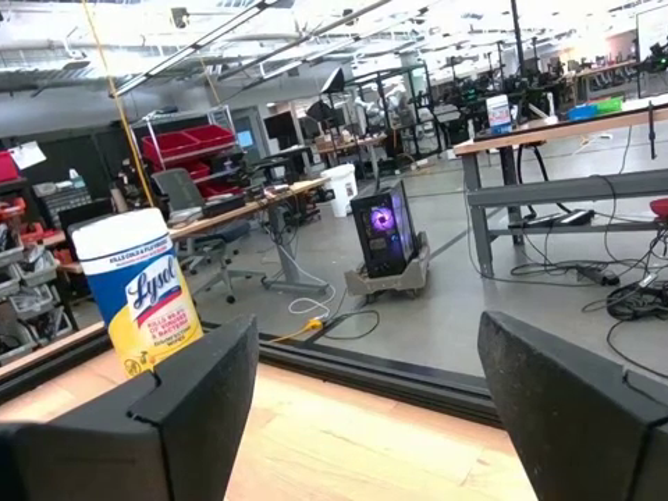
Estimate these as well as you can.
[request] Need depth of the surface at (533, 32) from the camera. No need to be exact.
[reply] 4.3 m
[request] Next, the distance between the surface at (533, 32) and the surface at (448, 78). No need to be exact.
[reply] 0.9 m
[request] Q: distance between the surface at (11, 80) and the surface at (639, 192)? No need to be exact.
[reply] 5.0 m
